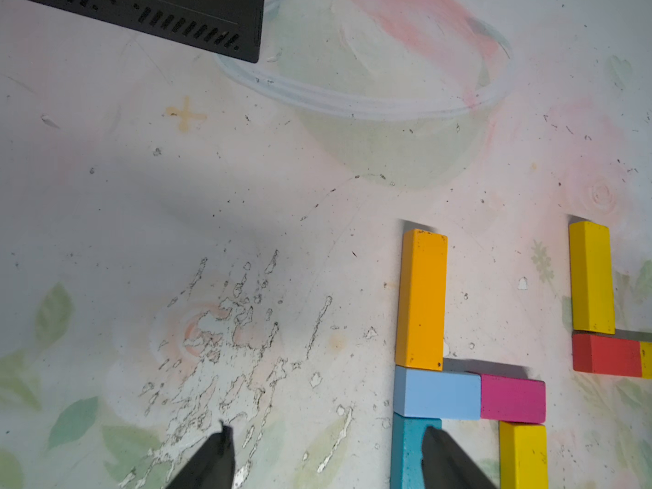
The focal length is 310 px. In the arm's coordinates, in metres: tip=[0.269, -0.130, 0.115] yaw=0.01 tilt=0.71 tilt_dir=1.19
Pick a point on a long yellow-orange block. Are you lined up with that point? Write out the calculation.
Long yellow-orange block: pixel (587, 235)
Going straight down, the gripper lands at: (277, 369)
Gap right in the picture ~ 0.264 m
Gap up in the picture ~ 0.094 m
Picture right, in the arm's axes = (cos(yaw), sin(yaw)) = (cos(0.01), sin(0.01)) = (1.000, 0.010)
Picture up, in the arm's axes = (-sin(yaw), cos(yaw)) = (-0.010, 1.000)
Move = gap right * picture right + gap up * picture up = 0.264 * (1.000, 0.010) + 0.094 * (-0.010, 1.000) = (0.263, 0.097) m
Target = tip + move = (0.269, -0.130) + (0.263, 0.097) = (0.532, -0.033) m
Distance to move = sqrt(0.263**2 + 0.097**2) = 0.280 m
Lined up (within 0.02 m)? 0.280 >= 0.02, so no
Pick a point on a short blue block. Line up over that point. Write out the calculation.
Short blue block: pixel (440, 395)
Going straight down, the gripper lands at: (277, 369)
Gap right in the picture ~ 0.106 m
Gap up in the picture ~ -0.018 m
Picture right, in the arm's axes = (cos(yaw), sin(yaw)) = (cos(0.01), sin(0.01)) = (1.000, 0.010)
Picture up, in the arm's axes = (-sin(yaw), cos(yaw)) = (-0.010, 1.000)
Move = gap right * picture right + gap up * picture up = 0.106 * (1.000, 0.010) + (-0.018) * (-0.010, 1.000) = (0.106, -0.017) m
Target = tip + move = (0.269, -0.130) + (0.106, -0.017) = (0.375, -0.147) m
Distance to move = sqrt(0.106**2 + (-0.017)**2) = 0.107 m
Lined up before moving (within 0.02 m)? 0.107 >= 0.02, so no
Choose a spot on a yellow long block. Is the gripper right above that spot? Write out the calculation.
Yellow long block: pixel (425, 247)
Going straight down, the gripper lands at: (277, 369)
Gap right in the picture ~ 0.099 m
Gap up in the picture ~ 0.075 m
Picture right, in the arm's axes = (cos(yaw), sin(yaw)) = (cos(0.01), sin(0.01)) = (1.000, 0.010)
Picture up, in the arm's axes = (-sin(yaw), cos(yaw)) = (-0.010, 1.000)
Move = gap right * picture right + gap up * picture up = 0.099 * (1.000, 0.010) + 0.075 * (-0.010, 1.000) = (0.098, 0.076) m
Target = tip + move = (0.269, -0.130) + (0.098, 0.076) = (0.367, -0.054) m
Distance to move = sqrt(0.098**2 + 0.076**2) = 0.124 m
Lined up (within 0.02 m)? 0.124 >= 0.02, so no
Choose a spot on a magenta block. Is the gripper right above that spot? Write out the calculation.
Magenta block: pixel (514, 398)
Going straight down, the gripper lands at: (277, 369)
Gap right in the picture ~ 0.168 m
Gap up in the picture ~ -0.025 m
Picture right, in the arm's axes = (cos(yaw), sin(yaw)) = (cos(0.01), sin(0.01)) = (1.000, 0.010)
Picture up, in the arm's axes = (-sin(yaw), cos(yaw)) = (-0.010, 1.000)
Move = gap right * picture right + gap up * picture up = 0.168 * (1.000, 0.010) + (-0.025) * (-0.010, 1.000) = (0.168, -0.023) m
Target = tip + move = (0.269, -0.130) + (0.168, -0.023) = (0.437, -0.153) m
Distance to move = sqrt(0.168**2 + (-0.023)**2) = 0.170 m
Lined up (within 0.02 m)? 0.170 >= 0.02, so no
